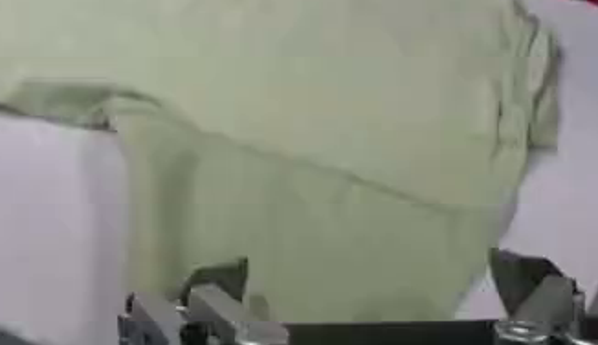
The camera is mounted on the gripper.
1. Taking 21 in as the threshold, is the shirt seen at (226, 52) beyond it from the camera? (yes/no)
no
2. does the spot at (404, 263) exceed 5.5 in in distance from the camera
(yes/no)
yes
3. What distance separates the spot at (345, 221) from the camera? Reply in plain English.
Maybe 11.1 in.
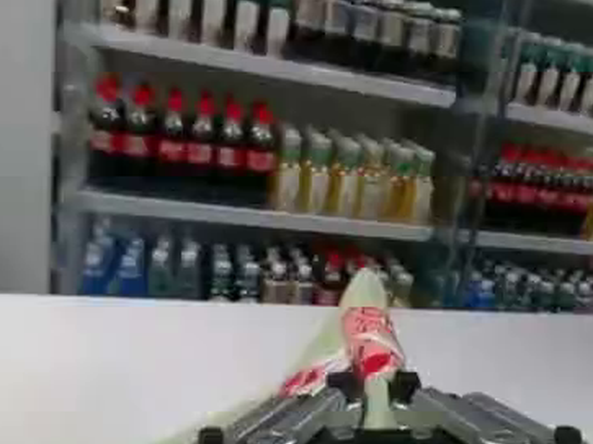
4. Taking 35 in as the threshold, is the spot at (567, 13) beyond it from the camera? (yes/no)
yes
5. does the spot at (590, 420) exceed 30 in in distance from the camera
(yes/no)
no
6. What distance separates the spot at (582, 299) from the camera? Reply in plain English.
Maybe 63.5 in.
